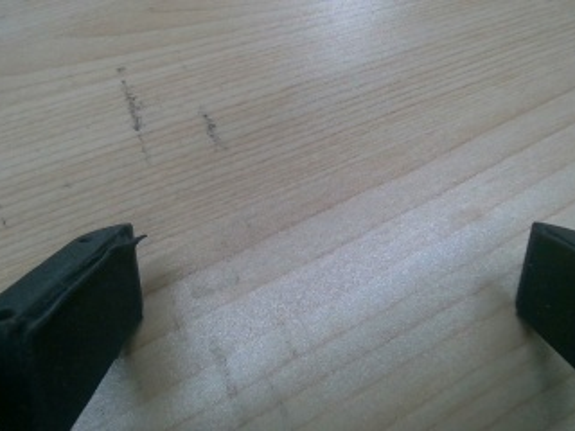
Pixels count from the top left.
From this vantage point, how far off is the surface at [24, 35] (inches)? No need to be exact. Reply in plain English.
I'd estimate 6 inches.

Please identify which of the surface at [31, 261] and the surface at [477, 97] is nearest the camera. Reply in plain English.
The closer one is the surface at [31, 261].

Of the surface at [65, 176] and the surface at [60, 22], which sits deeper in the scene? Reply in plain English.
The farther one is the surface at [60, 22].

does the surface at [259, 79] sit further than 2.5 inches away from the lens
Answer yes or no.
yes

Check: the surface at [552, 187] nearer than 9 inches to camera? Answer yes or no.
yes

